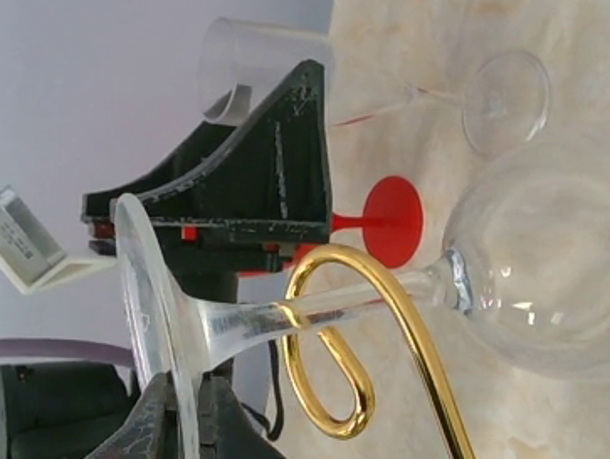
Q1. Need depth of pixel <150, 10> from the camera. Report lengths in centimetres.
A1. 61.0 centimetres from the camera.

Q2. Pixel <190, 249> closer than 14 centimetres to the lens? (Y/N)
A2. N

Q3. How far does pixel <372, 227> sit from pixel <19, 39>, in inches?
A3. Looks like 13.5 inches.

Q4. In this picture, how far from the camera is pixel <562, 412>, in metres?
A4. Its depth is about 0.415 metres.

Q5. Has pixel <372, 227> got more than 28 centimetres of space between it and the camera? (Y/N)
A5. Y

